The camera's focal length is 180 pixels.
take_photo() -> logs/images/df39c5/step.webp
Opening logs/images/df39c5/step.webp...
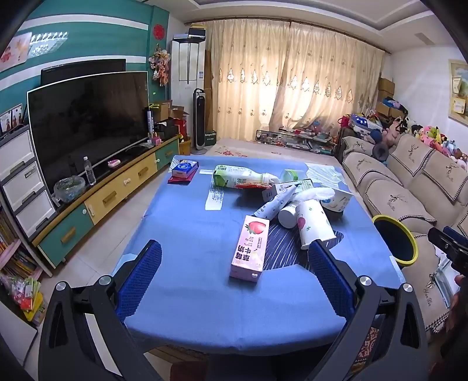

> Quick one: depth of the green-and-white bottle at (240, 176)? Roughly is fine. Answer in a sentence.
That's 47 cm.
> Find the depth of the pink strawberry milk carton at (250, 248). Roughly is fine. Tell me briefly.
Estimated at 29 cm.
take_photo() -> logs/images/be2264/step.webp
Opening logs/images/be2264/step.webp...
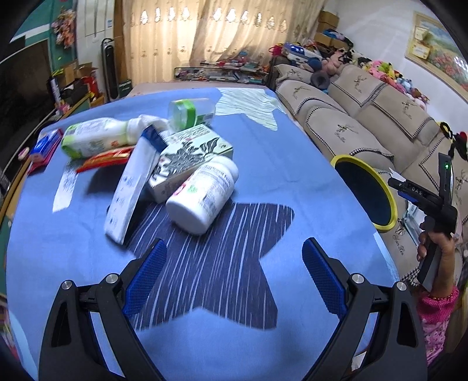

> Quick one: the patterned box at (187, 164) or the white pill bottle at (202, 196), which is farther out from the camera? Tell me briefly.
Looks like the patterned box.
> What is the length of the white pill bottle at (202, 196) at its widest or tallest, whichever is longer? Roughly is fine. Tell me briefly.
Approximately 9 cm.
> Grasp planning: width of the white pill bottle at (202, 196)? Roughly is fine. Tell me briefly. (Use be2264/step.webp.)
The white pill bottle at (202, 196): about 4 cm.
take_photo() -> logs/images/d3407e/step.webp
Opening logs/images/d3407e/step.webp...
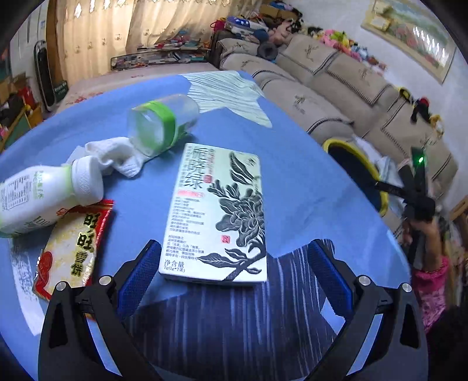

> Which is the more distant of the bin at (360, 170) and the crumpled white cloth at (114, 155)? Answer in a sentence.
The bin is the more distant one.
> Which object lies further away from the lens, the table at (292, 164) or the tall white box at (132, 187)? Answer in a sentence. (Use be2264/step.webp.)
The farther one is the table.
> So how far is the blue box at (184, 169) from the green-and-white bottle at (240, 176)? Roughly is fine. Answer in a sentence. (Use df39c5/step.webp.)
It's about 18 cm.
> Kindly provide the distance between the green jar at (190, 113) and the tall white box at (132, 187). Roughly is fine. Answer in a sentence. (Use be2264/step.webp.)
They're about 16 cm apart.
